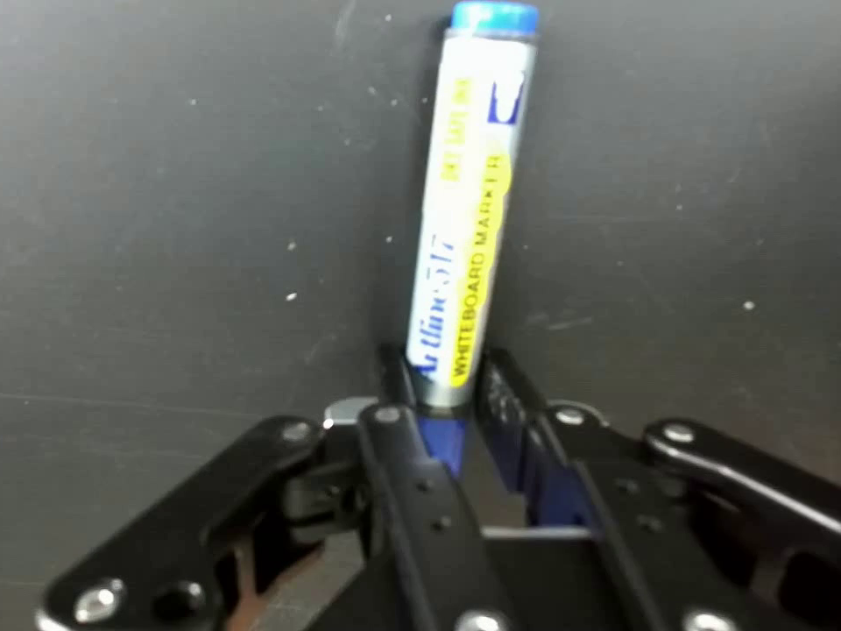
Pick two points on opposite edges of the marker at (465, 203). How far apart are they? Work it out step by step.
Physical span ~ 1.8 cm
Edges: (424, 197), (504, 210)
Apparent span = sqrt((504 - 424)**2 + (210 - 197)**2) = 81 px
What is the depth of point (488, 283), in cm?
15.2
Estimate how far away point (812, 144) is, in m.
0.156
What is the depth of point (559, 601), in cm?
8.4
